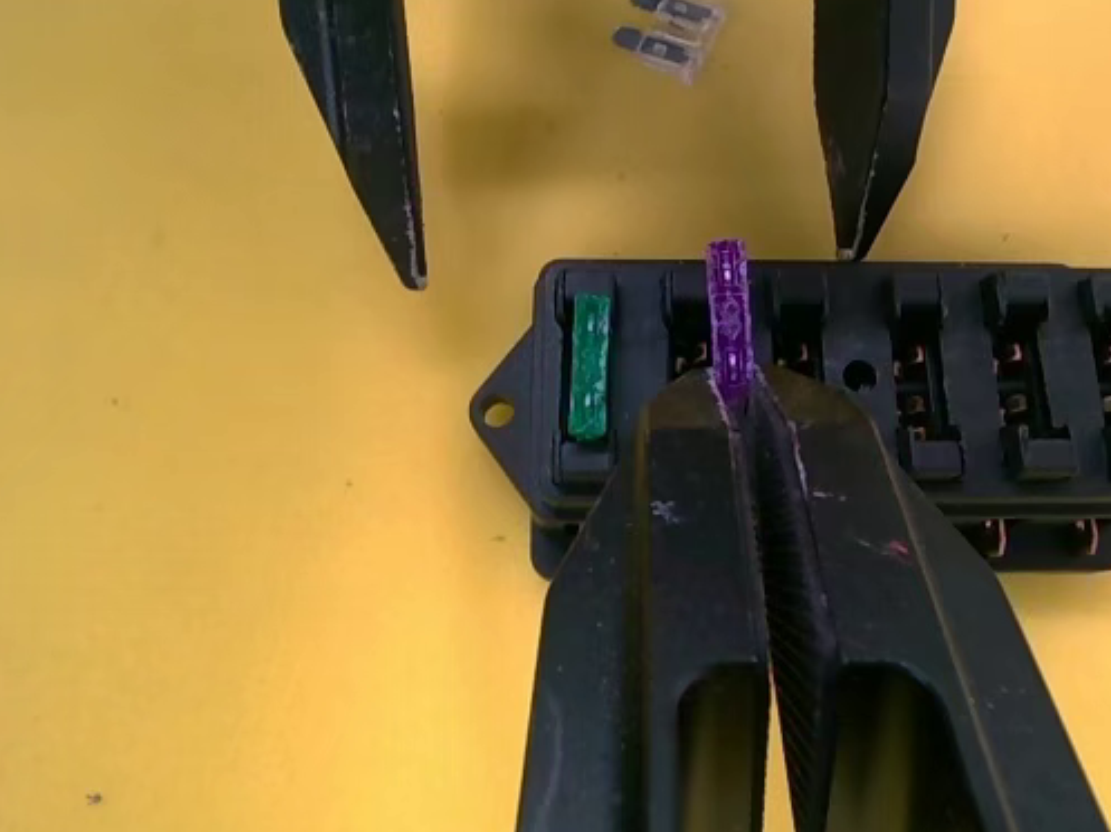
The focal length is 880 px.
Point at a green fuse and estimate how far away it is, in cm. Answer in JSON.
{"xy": [591, 309], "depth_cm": 12.9}
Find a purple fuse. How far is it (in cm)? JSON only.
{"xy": [729, 294], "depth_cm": 11.7}
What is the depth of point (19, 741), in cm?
12.5
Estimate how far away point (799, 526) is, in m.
0.069
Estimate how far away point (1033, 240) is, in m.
0.168
